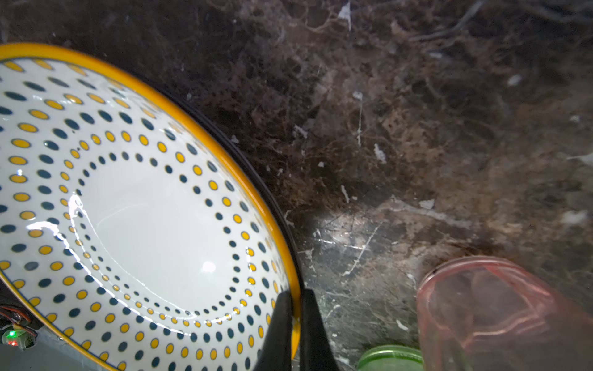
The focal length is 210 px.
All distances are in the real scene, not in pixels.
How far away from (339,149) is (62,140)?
0.16 metres

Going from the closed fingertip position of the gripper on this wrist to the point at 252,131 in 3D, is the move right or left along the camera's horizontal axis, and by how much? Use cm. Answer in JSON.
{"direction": "left", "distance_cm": 2.4}

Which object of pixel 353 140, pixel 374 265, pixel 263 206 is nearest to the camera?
pixel 263 206

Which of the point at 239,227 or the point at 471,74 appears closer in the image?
the point at 471,74

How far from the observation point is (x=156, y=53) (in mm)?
113

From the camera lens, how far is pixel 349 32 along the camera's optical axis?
0.09 m

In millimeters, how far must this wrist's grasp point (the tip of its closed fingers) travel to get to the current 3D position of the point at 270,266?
32

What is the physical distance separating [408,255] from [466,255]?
2.9 centimetres

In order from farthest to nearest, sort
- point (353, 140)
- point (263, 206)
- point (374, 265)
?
point (374, 265)
point (353, 140)
point (263, 206)

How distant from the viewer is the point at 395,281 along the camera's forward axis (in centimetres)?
13.0

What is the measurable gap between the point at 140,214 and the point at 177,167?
1.93 inches

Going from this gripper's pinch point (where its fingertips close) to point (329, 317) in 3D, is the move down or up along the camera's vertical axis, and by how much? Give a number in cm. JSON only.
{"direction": "down", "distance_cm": 4.2}

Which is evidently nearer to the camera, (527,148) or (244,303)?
(527,148)

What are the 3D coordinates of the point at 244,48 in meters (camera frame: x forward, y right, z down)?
(0.102, -0.026, -0.063)

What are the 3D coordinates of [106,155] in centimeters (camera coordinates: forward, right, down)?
(12.4, -11.3, -1.6)

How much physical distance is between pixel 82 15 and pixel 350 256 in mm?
201

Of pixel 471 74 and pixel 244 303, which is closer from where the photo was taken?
pixel 471 74

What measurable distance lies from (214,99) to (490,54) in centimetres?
12.7

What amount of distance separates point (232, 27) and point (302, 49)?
0.04 meters

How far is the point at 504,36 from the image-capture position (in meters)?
0.08

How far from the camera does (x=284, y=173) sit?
12.1 centimetres

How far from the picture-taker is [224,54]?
0.346 ft

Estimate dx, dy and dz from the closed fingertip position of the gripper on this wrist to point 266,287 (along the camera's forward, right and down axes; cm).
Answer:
(3.3, -1.8, 0.9)

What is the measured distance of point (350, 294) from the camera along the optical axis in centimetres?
14.1

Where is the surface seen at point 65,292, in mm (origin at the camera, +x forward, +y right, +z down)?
(151, -168, 74)

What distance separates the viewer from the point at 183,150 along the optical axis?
11.3cm

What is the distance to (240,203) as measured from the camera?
0.389ft
